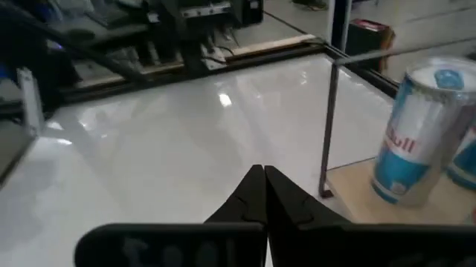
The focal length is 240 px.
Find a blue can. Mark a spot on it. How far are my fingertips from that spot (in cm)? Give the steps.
Where the fingertips would meet: pixel (264, 175), depth: about 10.9 cm
Blue can: pixel (416, 137), depth: about 18.8 cm
Ahead = object depth - fingertip depth = 18.8 - 10.9 = 7.9 cm
Right of the fingertips: about 12.8 cm
Down from the fingertips: about -1.6 cm
Distance = sqrt(ahead^2 + right^2 + down^2) = sqrt(7.9^2 + 12.8^2 + (-1.6)^2) = 15.1 cm
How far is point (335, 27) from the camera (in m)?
2.08
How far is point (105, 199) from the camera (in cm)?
35.8
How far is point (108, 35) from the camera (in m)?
0.99
